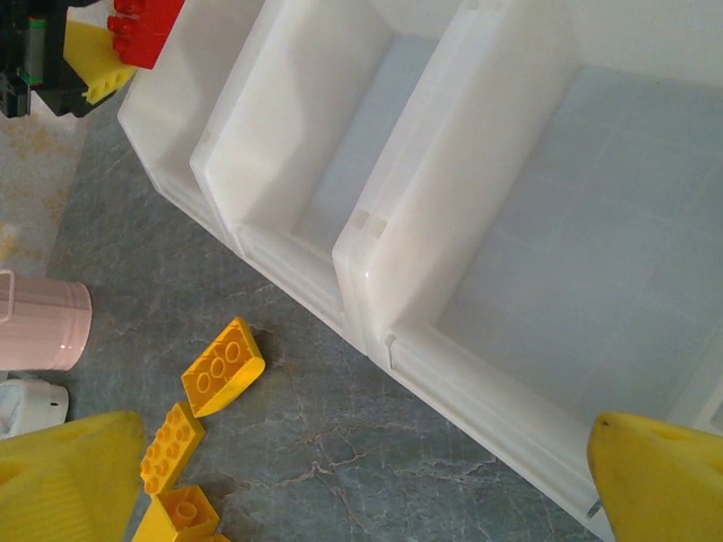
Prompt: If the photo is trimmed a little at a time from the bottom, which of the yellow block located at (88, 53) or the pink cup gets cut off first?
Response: the pink cup

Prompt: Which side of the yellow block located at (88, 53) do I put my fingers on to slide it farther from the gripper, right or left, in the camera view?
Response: right

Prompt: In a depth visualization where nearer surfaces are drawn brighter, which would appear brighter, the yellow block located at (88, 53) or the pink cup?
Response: the yellow block

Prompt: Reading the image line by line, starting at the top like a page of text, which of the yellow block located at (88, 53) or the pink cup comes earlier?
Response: the yellow block

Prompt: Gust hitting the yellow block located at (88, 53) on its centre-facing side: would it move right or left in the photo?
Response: left

